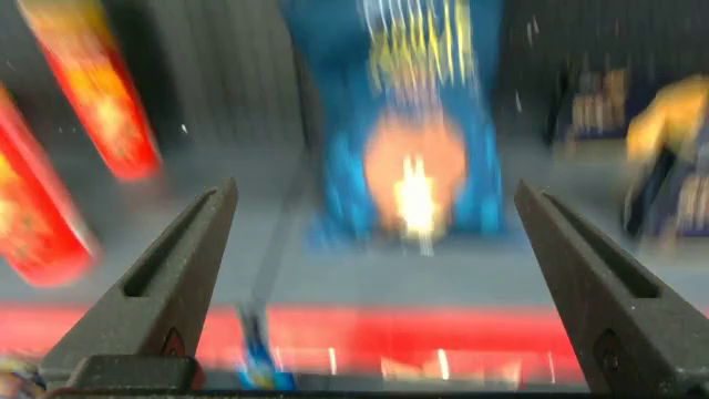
In this image, the depth of pixel (406, 210) is roughly 308 mm.
Checking pixel (270, 88) against pixel (370, 142), the farther from the camera turns out to be pixel (270, 88).
Pixel (287, 124) appears at a camera distance of 506 mm.
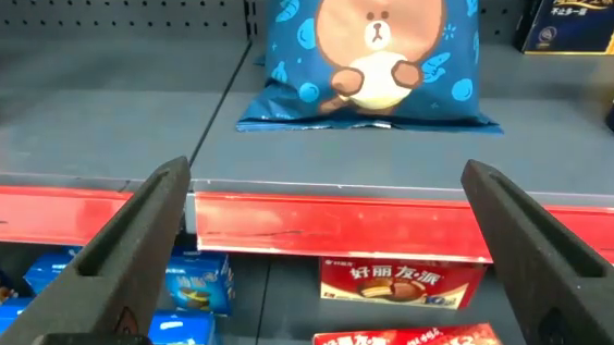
In this image, the depth of pixel (489, 212) is roughly 107 mm.
Checking pixel (91, 14) against pixel (507, 333), the farther from the camera turns out to be pixel (507, 333).
Pixel (169, 89) appears at a camera distance of 345 mm.
